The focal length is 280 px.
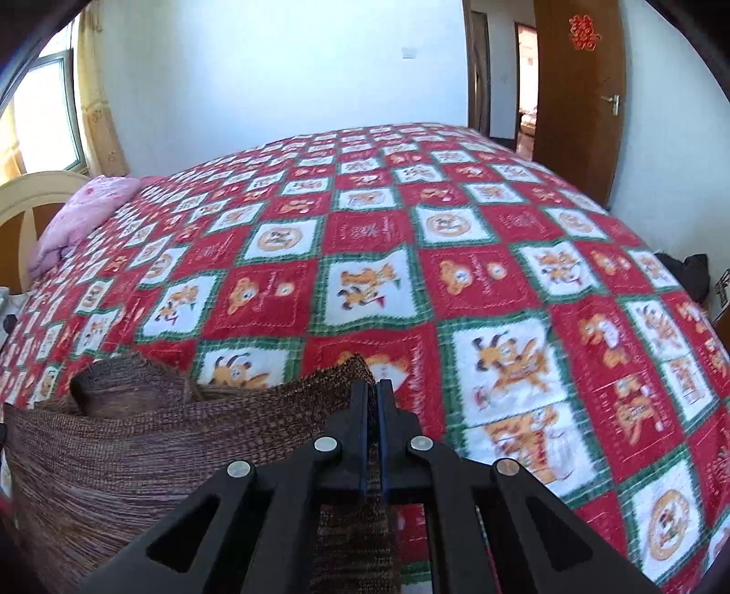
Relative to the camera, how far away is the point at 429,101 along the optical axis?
4.718ft

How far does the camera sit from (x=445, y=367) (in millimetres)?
168

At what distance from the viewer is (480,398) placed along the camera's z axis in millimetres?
149

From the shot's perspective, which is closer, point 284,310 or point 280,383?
point 280,383

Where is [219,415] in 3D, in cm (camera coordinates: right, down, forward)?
(-8.8, 6.0, 14.2)

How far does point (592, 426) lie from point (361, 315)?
0.591ft

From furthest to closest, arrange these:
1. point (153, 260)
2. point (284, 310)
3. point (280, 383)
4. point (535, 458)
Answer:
point (153, 260) → point (284, 310) → point (280, 383) → point (535, 458)

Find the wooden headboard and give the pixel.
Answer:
(32, 201)

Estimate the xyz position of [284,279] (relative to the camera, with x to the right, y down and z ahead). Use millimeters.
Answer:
(-74, -30, 240)

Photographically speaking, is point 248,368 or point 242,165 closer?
point 248,368

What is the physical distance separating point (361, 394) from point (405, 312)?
10.5cm

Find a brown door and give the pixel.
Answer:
[580,92]

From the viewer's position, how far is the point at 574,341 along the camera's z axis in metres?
0.17

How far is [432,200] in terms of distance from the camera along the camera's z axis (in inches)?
13.15

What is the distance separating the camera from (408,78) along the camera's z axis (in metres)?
1.32

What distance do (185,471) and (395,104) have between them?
199.4 cm

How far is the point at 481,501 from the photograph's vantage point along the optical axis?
0.06m

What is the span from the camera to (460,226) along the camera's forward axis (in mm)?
285

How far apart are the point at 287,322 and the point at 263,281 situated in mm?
62
